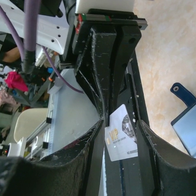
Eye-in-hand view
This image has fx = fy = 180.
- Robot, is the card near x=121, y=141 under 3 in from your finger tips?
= yes
